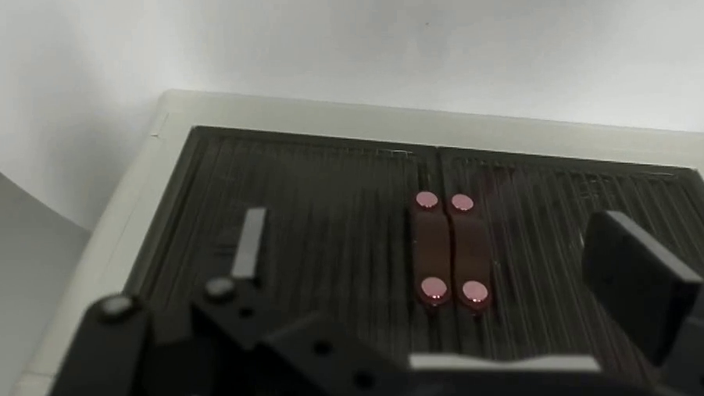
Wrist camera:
From the camera, how far is the closed bottom doors near (319,221)? 379 millimeters
Tell me if pixel (323,367) is farther away than pixel (552,136). No
So is pixel (50,348) further from the camera than 500 millimeters, would you say? No
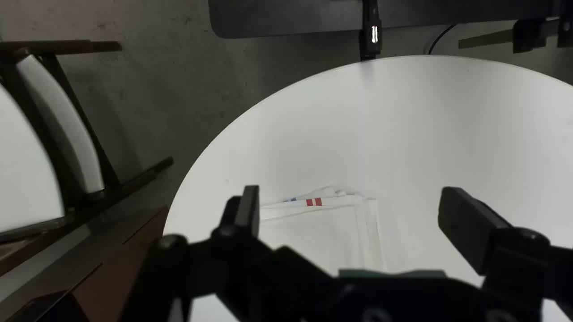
From the camera, how far is the cloth near (320,234)? 553 millimeters
So is the table near (425,134) further from the camera than 800 millimeters, would you say? No
